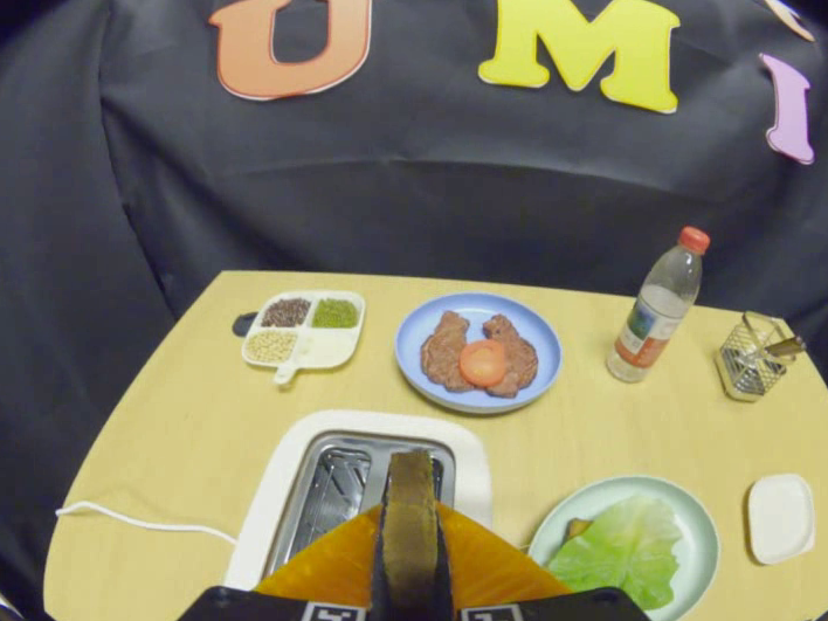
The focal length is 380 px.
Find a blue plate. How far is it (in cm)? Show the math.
Pixel: (415, 329)
Opposite edges: (395, 352), (563, 352)
Apparent size = 563 - 395 = 168 px
Physical size ≈ 20.9 cm
Depth = focal length · physical size / apparent size = 380 · 20.9 / 168 = 47.3 cm
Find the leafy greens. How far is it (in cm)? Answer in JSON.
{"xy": [625, 550], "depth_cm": 23.6}
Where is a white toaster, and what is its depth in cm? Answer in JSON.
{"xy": [285, 489], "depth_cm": 16.9}
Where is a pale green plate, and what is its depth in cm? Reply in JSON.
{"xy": [702, 535], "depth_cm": 23.9}
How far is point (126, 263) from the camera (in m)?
0.630
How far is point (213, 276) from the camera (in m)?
0.739
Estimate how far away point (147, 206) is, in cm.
59.8
